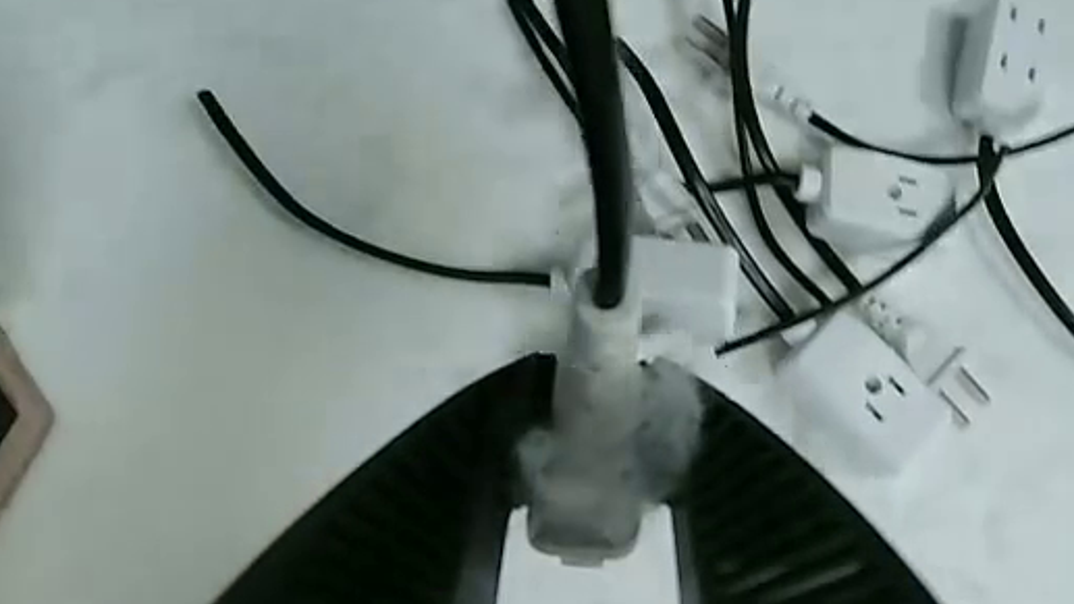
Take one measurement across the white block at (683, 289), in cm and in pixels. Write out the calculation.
True size ~ 2.8 cm
Opposite edges: (679, 331), (689, 241)
Apparent size = sqrt((689 - 679)**2 + (331 - 241)**2) = 91 px
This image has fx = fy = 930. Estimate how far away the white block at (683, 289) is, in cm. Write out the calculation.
Distance from the camera = focal length * true size / apparent size = 930 * 2.8 / 91 = 28.6 cm
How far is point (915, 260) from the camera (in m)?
0.32
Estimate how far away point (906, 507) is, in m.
0.30
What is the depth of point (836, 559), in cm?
9.6
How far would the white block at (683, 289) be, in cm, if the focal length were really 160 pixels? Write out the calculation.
Distance from the camera = focal length * true size / apparent size = 160 * 2.8 / 91 = 4.9 cm
